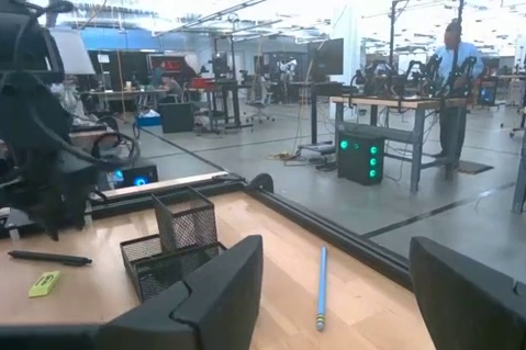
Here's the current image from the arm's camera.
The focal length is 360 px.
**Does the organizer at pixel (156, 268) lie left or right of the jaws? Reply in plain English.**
To line up with the organizer at pixel (156, 268), the gripper must shift left.

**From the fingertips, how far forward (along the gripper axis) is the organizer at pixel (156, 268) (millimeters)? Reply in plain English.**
Along the gripper's pointing direction, the organizer at pixel (156, 268) lies ahead of the fingertips by 284 millimeters.

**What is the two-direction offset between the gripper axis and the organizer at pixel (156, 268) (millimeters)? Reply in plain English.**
The in-plane displacement from the gripper axis to the organizer at pixel (156, 268) amounts to 198 millimeters to the left and 182 millimeters down.

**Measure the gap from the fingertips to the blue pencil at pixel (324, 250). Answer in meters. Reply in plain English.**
The gap between the jaw tips and the blue pencil at pixel (324, 250) is about 0.423 meters.

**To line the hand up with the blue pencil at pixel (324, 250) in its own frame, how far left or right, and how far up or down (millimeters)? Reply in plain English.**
The sideways and vertical offset from the gripper's axis to the blue pencil at pixel (324, 250) is 14 millimeters to the right and 204 millimeters down.

